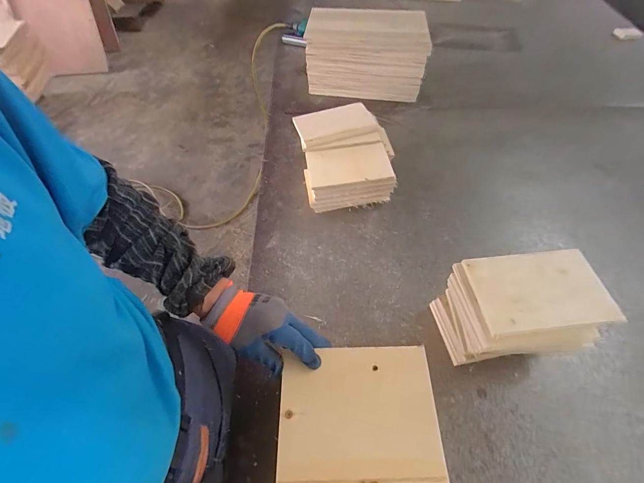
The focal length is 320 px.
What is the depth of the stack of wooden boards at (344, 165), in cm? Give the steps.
Endpoints: (336, 106), (357, 206)
Actual span ~ 24.7 cm
Span in the image = sqrt((357 - 336)**2 + (206 - 106)**2) = 102 px
Depth = focal length * actual span / span in the image = 320 * 24.7 / 102 = 77.5 cm
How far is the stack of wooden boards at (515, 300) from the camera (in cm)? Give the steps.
Endpoints: (433, 317), (610, 294)
Actual span ~ 29.0 cm
Span in the image = sqrt((610 - 433)**2 + (317 - 294)**2) = 178 px
Depth = focal length * actual span / span in the image = 320 * 29.0 / 178 = 52.1 cm
